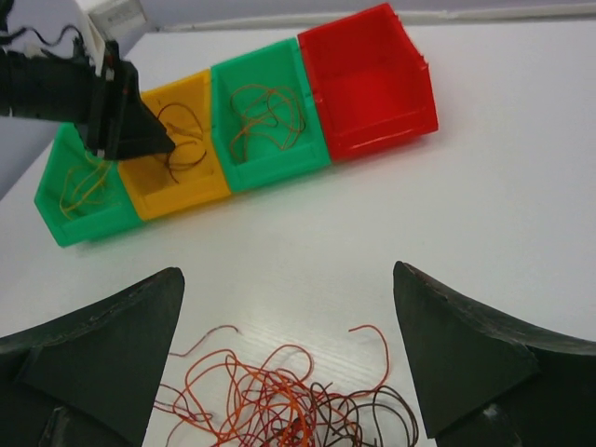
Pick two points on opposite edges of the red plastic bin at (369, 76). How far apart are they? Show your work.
Physical size ≈ 12.0 cm
Edge pixels: (314, 96), (427, 64)
Size in pixels = √((427 − 314)² + (96 − 64)²) = 117 px
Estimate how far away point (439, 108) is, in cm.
43.8
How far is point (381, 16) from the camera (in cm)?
44.6
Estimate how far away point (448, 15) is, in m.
0.536
